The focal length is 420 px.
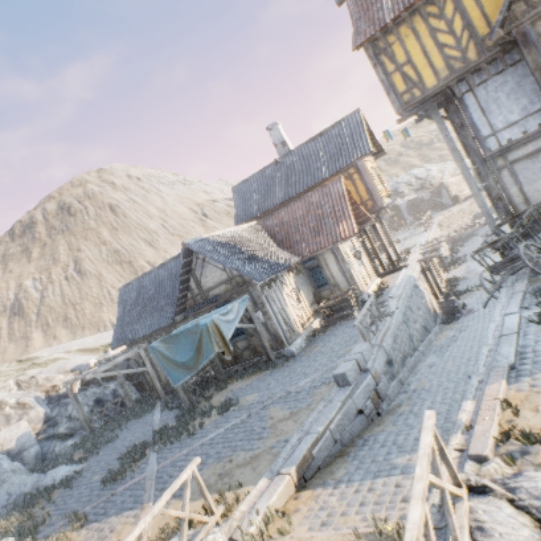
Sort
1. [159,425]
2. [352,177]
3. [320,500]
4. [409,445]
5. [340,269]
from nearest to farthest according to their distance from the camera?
[320,500], [409,445], [159,425], [340,269], [352,177]

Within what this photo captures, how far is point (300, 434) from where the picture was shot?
10.3m

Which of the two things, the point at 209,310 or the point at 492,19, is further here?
the point at 209,310

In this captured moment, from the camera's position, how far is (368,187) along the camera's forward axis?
25.8 metres

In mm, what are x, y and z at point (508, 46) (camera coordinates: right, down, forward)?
(7348, -7013, 14203)

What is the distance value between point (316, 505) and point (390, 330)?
8.92 m

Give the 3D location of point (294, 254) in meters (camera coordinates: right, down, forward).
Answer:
(1.12, -0.83, 22.54)

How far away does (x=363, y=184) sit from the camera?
84.9 ft

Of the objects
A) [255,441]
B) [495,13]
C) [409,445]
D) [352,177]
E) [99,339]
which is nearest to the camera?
[409,445]

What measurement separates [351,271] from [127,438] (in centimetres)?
1296

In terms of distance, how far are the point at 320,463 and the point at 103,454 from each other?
35.4 feet

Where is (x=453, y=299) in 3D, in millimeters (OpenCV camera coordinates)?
(10018, 1632, 25083)

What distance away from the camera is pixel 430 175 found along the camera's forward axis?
6407cm

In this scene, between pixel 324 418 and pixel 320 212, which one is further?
pixel 320 212

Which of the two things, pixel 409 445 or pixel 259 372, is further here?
pixel 259 372

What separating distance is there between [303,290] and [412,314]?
17.0ft

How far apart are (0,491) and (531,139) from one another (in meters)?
22.8

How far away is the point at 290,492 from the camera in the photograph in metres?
8.29

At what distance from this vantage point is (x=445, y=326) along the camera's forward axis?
23754mm

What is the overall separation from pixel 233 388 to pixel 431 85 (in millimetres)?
13768

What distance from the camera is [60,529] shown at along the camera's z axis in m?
11.0

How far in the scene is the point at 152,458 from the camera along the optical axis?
43.2ft

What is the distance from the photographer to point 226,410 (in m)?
14.5
